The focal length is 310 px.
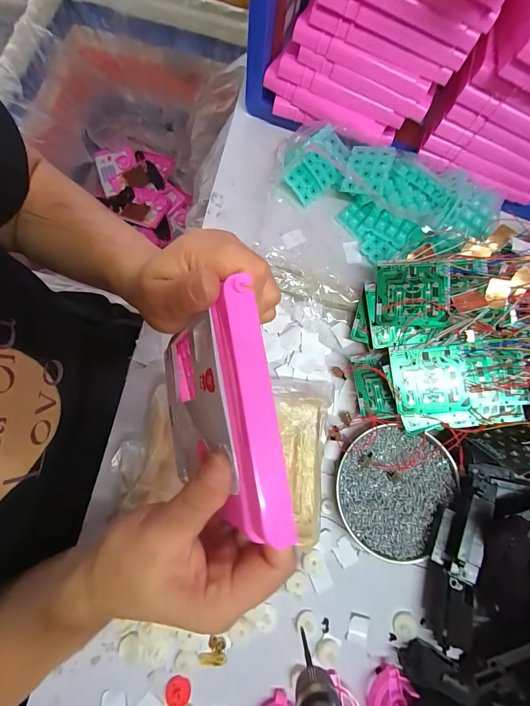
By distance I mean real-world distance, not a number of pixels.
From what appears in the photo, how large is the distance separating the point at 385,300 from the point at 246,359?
0.822 feet

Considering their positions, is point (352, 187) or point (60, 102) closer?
point (352, 187)

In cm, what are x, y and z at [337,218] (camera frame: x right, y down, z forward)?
(9.5, -17.6, 40.4)

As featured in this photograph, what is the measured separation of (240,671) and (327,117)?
616 millimetres

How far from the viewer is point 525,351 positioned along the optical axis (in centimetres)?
31.6

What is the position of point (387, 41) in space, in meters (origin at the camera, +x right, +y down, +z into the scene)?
(0.127, -0.323, 0.319)

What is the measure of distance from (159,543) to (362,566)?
0.276 m

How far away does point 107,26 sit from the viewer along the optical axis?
849 mm

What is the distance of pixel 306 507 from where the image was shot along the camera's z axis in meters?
0.314

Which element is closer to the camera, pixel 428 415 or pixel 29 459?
pixel 29 459

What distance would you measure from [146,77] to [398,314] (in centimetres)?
114.7

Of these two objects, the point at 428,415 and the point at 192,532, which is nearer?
the point at 192,532

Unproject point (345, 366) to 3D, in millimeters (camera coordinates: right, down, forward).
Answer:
(98, 16, 374)

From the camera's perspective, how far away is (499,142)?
0.360 meters

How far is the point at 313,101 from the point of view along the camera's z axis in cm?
37.6

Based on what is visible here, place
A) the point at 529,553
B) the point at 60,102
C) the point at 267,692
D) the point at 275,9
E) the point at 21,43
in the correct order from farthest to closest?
the point at 60,102, the point at 21,43, the point at 275,9, the point at 267,692, the point at 529,553

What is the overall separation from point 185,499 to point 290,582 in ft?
0.792

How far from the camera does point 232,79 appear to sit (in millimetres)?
770

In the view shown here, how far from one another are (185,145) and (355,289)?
3.548ft

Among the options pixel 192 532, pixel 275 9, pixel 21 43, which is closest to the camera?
pixel 192 532

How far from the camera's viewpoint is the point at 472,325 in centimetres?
31.9

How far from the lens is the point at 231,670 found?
0.986ft

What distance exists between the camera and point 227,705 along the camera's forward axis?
0.297 m
